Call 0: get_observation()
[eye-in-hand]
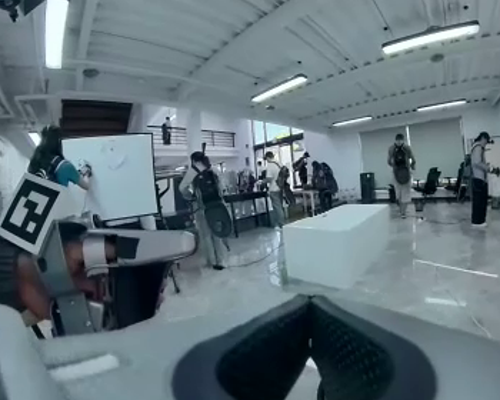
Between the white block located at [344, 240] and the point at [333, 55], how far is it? 2.80 m.
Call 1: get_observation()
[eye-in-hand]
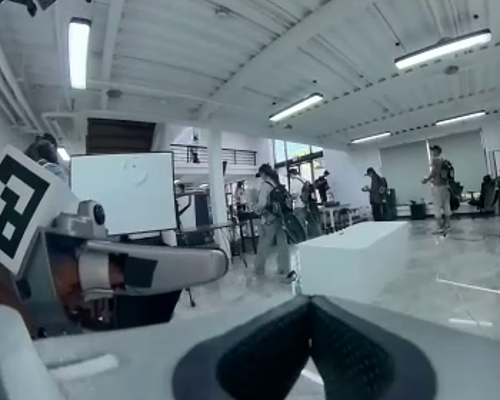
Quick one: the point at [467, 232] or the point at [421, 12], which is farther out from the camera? The point at [467, 232].
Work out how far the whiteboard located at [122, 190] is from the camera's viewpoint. 2.39 m.
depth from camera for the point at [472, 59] 1.58 m.
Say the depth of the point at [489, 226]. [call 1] 2.72 m.
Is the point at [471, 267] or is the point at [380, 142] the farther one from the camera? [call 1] The point at [380, 142].
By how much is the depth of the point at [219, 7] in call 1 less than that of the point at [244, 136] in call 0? 3.64 m.
